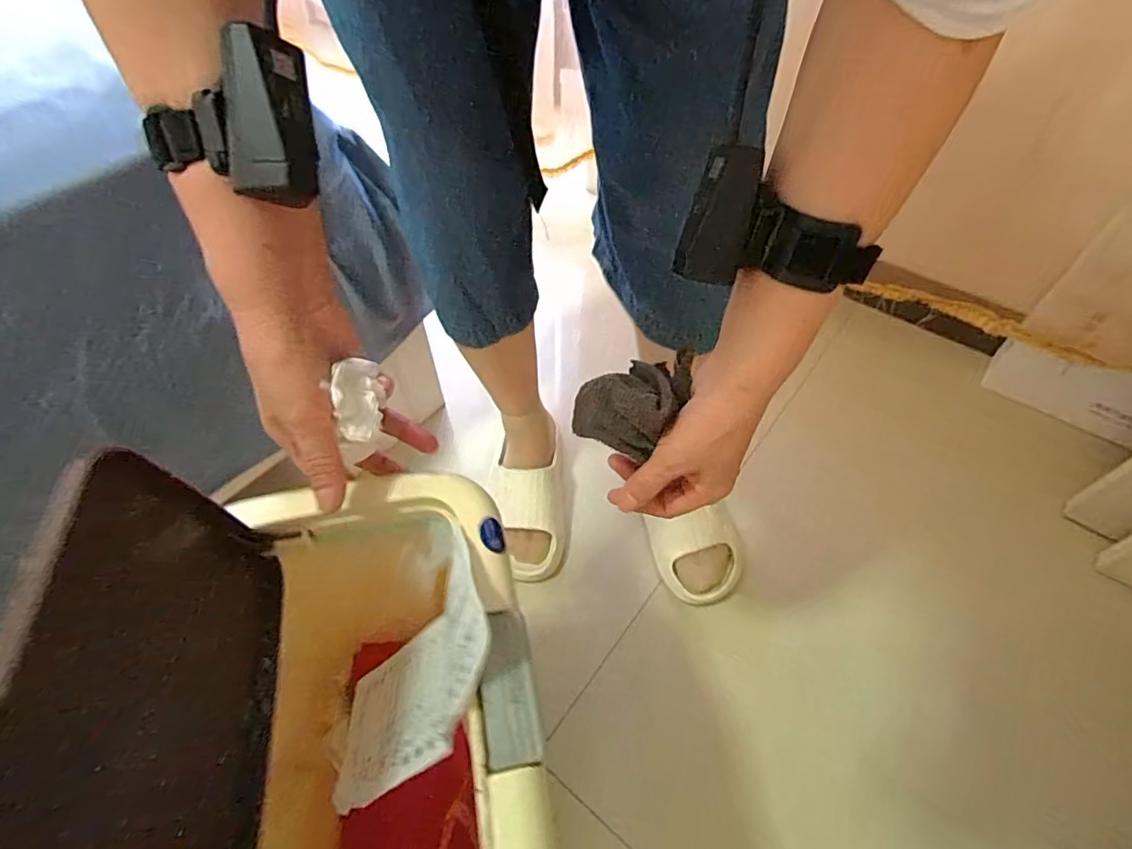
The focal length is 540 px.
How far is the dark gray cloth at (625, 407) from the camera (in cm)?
35.6
